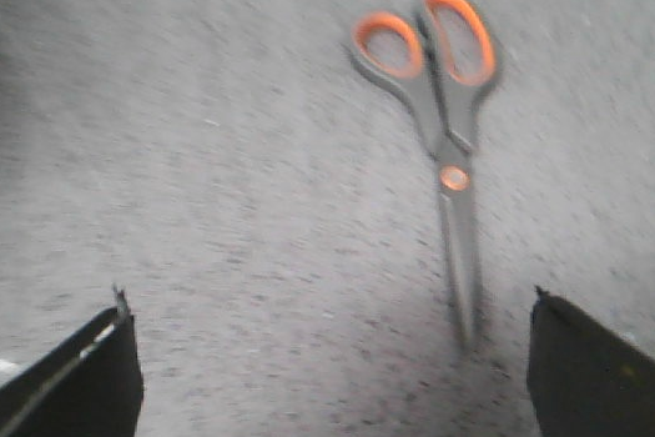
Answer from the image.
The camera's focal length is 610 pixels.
Measure how far the scissors is from the gripper's fingertips. In centimeters, please.
=> 21.4
